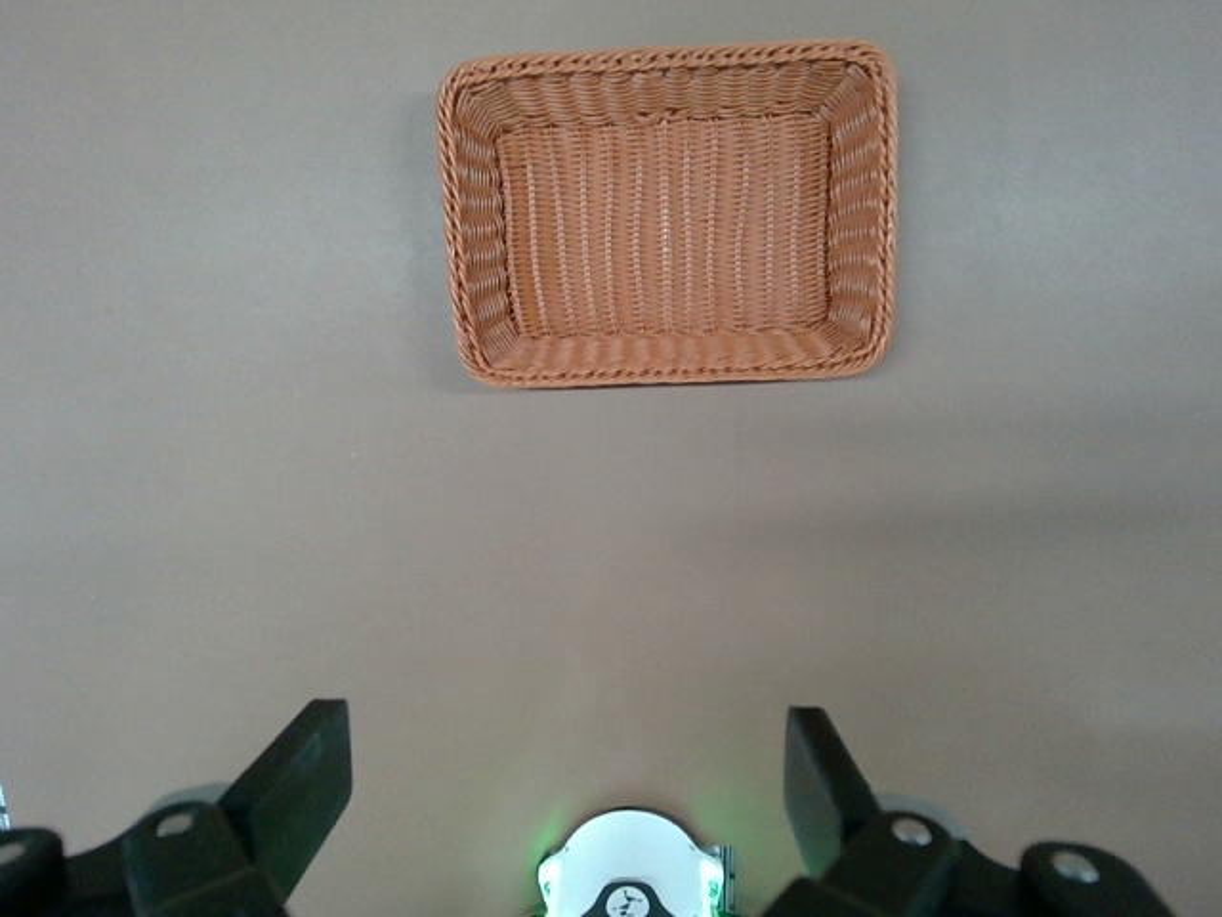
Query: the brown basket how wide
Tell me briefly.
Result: The brown basket measures 34.3 cm across.
